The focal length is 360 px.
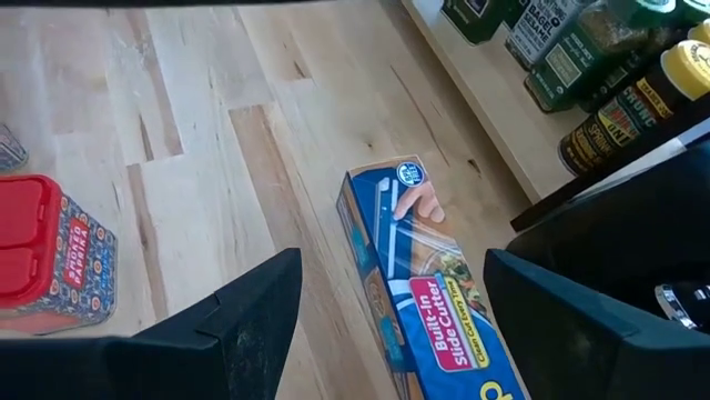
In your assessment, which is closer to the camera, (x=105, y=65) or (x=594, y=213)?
(x=594, y=213)

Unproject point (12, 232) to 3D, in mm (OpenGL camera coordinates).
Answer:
(-164, -14, -167)

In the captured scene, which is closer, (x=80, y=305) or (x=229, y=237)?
(x=80, y=305)

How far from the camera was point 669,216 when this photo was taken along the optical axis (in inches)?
6.97

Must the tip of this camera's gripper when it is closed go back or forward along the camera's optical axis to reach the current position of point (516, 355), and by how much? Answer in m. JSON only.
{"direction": "back", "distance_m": 0.021}

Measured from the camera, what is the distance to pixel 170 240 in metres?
0.259

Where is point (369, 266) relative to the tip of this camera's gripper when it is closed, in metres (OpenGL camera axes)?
(-0.005, -0.025, -0.134)

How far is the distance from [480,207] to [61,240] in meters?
0.302

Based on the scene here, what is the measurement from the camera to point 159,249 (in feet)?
0.836

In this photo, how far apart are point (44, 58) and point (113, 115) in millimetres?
84

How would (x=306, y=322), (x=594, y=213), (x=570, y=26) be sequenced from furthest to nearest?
1. (x=570, y=26)
2. (x=306, y=322)
3. (x=594, y=213)

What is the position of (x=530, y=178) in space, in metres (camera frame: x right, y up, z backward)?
(0.140, 0.020, -0.296)

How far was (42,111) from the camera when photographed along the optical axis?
28.3 cm

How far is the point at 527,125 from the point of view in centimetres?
32.1

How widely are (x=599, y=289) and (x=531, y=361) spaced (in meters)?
0.169

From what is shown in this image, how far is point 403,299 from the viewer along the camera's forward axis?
0.216 metres

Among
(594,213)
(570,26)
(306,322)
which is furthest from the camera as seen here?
(570,26)

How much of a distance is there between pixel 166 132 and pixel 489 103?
282 mm

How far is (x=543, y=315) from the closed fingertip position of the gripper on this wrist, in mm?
44

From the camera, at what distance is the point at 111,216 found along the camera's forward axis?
0.848 ft

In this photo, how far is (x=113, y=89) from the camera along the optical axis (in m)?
0.304

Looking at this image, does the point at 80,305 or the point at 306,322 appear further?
the point at 306,322

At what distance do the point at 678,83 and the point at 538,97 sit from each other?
0.117m

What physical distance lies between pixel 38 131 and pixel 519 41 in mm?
425

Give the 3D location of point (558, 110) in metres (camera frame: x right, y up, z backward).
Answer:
(0.183, 0.085, -0.331)

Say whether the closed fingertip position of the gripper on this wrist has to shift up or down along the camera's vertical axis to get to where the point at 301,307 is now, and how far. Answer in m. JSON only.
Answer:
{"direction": "down", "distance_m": 0.057}

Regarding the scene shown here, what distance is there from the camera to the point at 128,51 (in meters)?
0.325
